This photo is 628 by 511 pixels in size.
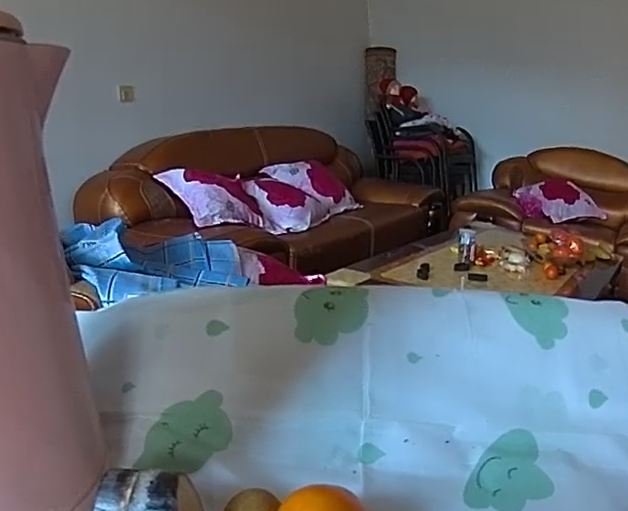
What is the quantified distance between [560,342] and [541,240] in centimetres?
191.9

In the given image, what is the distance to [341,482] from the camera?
0.851 feet

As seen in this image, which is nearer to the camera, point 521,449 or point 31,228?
point 31,228

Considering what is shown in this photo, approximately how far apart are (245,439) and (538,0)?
4.514m

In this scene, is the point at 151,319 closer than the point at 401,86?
Yes

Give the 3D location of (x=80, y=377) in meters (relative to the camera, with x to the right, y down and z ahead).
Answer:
(-0.106, 0.054, 0.234)

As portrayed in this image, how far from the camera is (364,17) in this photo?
4.567 metres

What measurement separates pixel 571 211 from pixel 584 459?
3329 mm

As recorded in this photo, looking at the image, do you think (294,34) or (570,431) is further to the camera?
(294,34)

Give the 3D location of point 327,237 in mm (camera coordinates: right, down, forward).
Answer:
(62, -85, 2576)

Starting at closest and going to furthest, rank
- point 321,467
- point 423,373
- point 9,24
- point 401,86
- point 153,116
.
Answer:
point 9,24 < point 321,467 < point 423,373 < point 153,116 < point 401,86

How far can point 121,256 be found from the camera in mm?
1239

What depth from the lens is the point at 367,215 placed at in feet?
10.045

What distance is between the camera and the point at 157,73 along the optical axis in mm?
2889

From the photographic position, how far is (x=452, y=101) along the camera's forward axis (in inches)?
172.16

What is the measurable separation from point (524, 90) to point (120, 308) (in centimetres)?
432.0

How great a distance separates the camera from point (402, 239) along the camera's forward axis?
313.7cm

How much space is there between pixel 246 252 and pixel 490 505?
139.8 cm

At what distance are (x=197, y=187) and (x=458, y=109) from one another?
2721 mm

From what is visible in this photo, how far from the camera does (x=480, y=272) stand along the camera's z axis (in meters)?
1.816

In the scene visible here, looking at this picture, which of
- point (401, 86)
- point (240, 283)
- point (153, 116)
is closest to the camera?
point (240, 283)

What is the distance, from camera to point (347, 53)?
4369mm

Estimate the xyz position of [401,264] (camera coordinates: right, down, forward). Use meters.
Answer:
(0.295, 0.023, 1.884)
